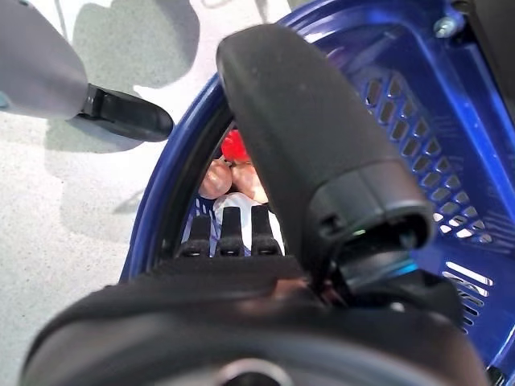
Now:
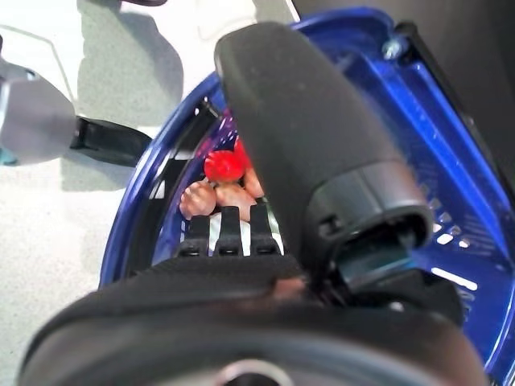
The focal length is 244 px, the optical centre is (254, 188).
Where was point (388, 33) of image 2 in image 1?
[445, 6]
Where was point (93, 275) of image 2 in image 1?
[105, 246]
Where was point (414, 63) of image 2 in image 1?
[466, 44]
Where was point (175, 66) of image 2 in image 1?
[195, 36]
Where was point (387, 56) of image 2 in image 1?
[439, 35]
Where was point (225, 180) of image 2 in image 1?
[242, 160]
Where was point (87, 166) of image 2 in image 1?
[102, 136]
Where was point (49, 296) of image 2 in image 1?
[61, 264]
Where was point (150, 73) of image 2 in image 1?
[169, 43]
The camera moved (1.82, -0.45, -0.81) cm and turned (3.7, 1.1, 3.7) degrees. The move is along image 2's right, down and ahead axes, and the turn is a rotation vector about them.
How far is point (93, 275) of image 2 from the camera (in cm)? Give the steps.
Same point in image 1: (105, 246)
Lens distortion: small
With the camera's turn undone = (105, 246) rotated by (-3.7, -1.1, -3.7) degrees = (100, 274)
Shift in x = 100 - 93 = 7 px, too small to triangulate
Depth ≈ 43.1 cm
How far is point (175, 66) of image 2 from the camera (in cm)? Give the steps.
Same point in image 1: (195, 36)
Lens distortion: small
With the camera's turn undone = (195, 36) rotated by (-3.7, -1.1, -3.7) degrees = (183, 60)
Shift in x = 183 - 175 = 8 px, too small to triangulate
Depth ≈ 44.8 cm
